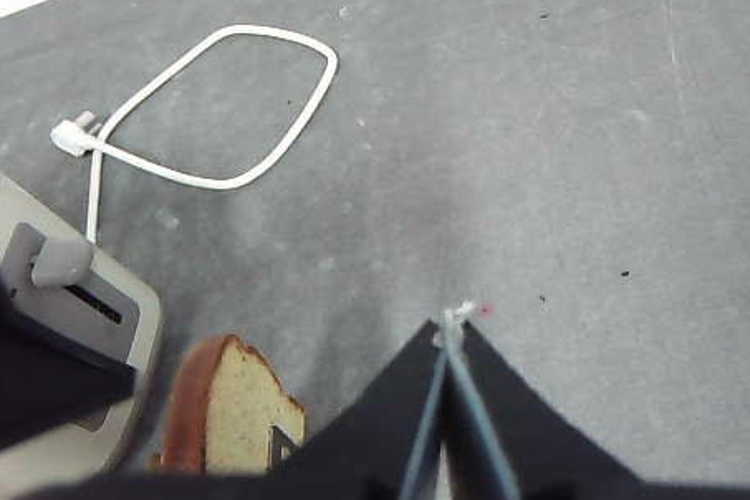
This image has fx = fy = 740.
How much should the claw move across and up or down to aim at the bread at [232, 411]? Use millimeters. Use a full sentence. To point right at the bread at [232, 411], I need to shift 100 millimetres left and 139 millimetres down.
